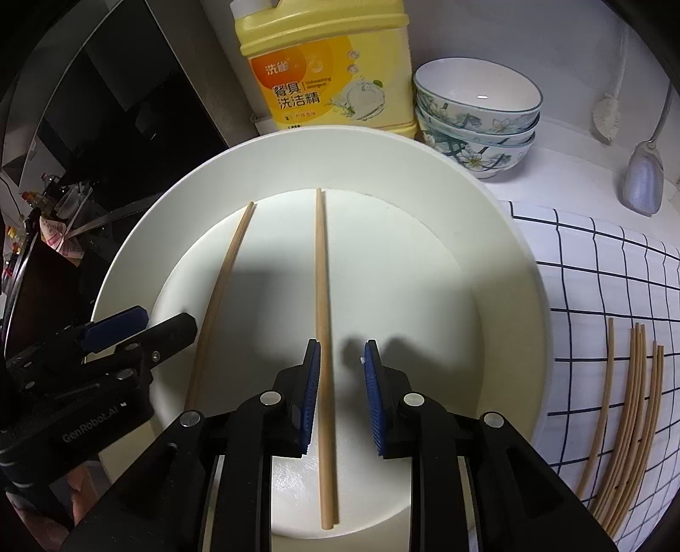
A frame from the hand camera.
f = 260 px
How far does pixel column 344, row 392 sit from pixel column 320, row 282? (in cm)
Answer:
~7.1 centimeters
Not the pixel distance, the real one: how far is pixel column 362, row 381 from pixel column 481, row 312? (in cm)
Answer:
~7.9 centimeters
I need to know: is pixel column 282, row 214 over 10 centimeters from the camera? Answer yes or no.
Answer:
yes
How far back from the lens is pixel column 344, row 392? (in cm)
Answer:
~13.9 centimeters
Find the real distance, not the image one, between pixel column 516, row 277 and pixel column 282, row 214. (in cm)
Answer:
~17.4 centimeters
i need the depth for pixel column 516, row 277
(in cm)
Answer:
~10.0 centimeters
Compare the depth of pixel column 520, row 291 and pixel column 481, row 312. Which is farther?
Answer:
pixel column 481, row 312
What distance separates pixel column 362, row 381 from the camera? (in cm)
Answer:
~14.1 centimeters
